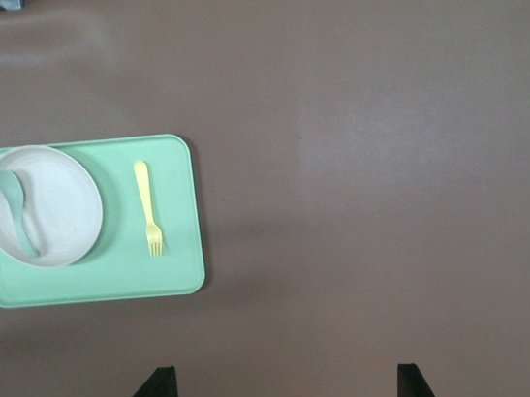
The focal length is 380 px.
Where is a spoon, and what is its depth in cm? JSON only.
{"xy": [12, 189], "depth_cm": 59.9}
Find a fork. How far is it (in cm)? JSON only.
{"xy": [140, 169], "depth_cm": 60.8}
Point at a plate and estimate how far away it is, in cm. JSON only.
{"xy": [63, 208], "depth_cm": 61.8}
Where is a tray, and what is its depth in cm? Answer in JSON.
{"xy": [117, 270], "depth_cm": 63.5}
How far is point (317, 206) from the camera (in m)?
0.62
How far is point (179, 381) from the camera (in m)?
0.67
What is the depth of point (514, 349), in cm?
65.1
